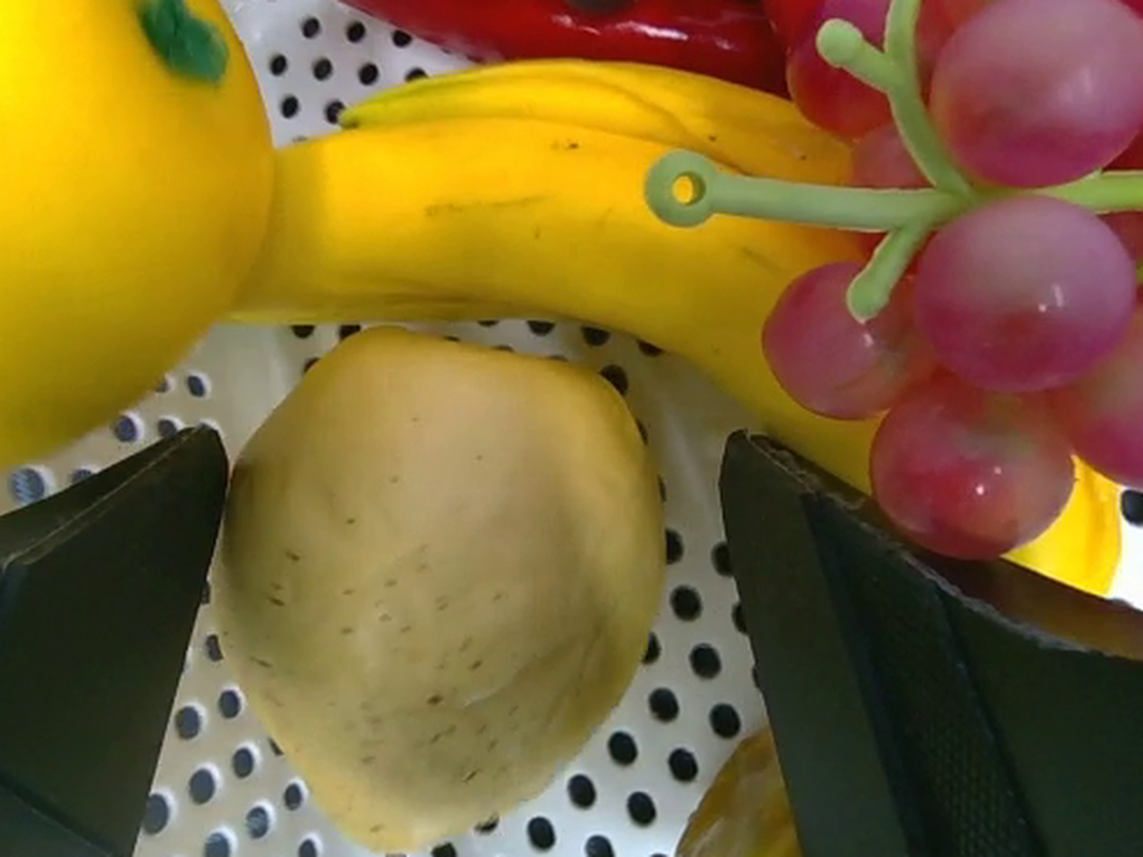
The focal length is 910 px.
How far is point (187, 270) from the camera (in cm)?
12.0
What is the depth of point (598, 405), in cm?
13.8
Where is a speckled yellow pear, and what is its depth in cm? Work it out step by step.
Pixel: (442, 567)
Edge pixels: (381, 851), (485, 349)
Span in pixels = sqrt((485 - 381)**2 + (851 - 349)**2) = 513 px
Actual span ~ 7.5 cm
Depth = focal length * actual span / span in pixels = 910 * 7.5 / 513 = 13.3 cm
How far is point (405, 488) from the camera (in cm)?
12.5
